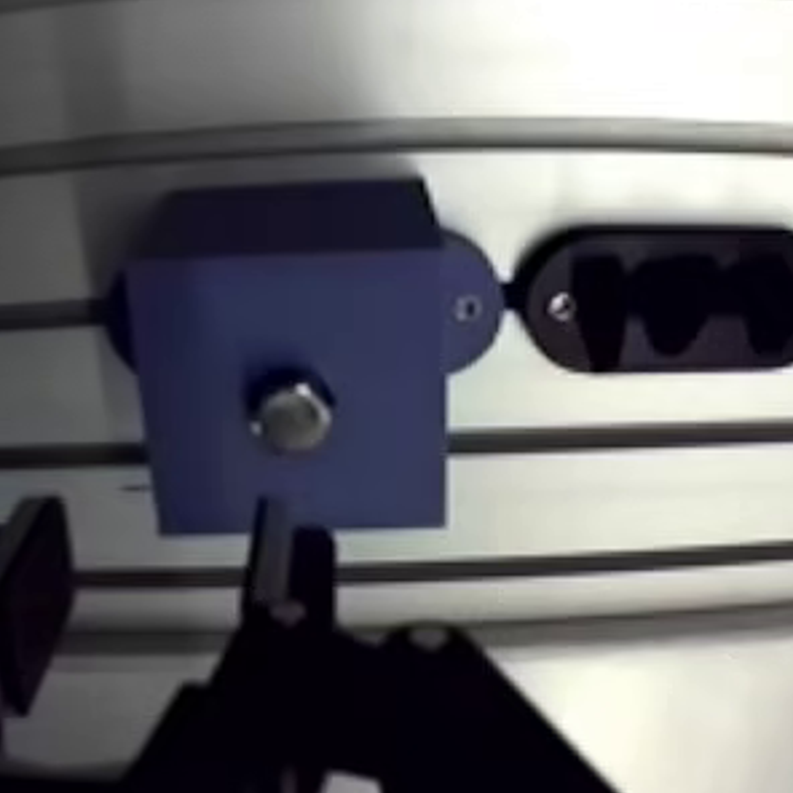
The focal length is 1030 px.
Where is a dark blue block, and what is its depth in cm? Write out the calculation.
Pixel: (282, 279)
Endpoints: (135, 366), (443, 351)
Span in pixels = sqrt((443 - 135)^2 + (366 - 351)^2) = 308 px
Actual span ≈ 7.3 cm
Depth = focal length * actual span / span in pixels = 1030 * 7.3 / 308 = 24.4 cm
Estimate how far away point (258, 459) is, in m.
0.25
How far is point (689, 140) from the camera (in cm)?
29.1
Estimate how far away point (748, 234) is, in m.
0.29
